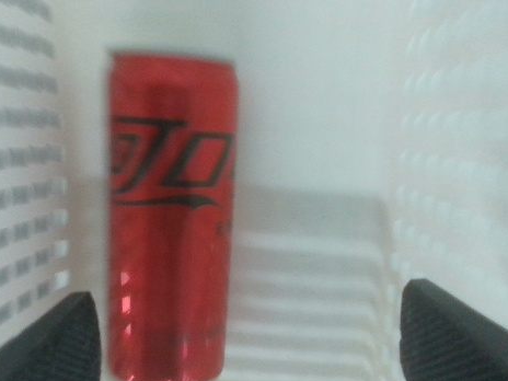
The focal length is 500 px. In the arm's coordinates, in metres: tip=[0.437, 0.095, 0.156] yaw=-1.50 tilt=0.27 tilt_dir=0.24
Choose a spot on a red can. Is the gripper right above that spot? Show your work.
Red can: at (171, 91)
Spot straight below the gripper: (259, 238)
Offset right in the image ≈ -0.031 m
Offset up in the image ≈ 0.064 m
Image right, in the arm's axes = (cos(yaw), sin(yaw)) = (cos(-1.50), sin(-1.50)) = (0.071, -0.997)
Image up, in the arm's axes = (-sin(yaw), cos(yaw)) = (0.997, 0.071)
Move = offset right × image right + offset up × image up = -0.031 × (0.071, -0.997) + 0.064 × (0.997, 0.071) = (0.062, 0.035) m
New position = tip + move = (0.437, 0.095) + (0.062, 0.035) = (0.499, 0.130) m
Distance to move = √(0.062² + 0.035²) = 0.071 m
Lined up (within 0.02 m)? 0.071 ≥ 0.02, so no
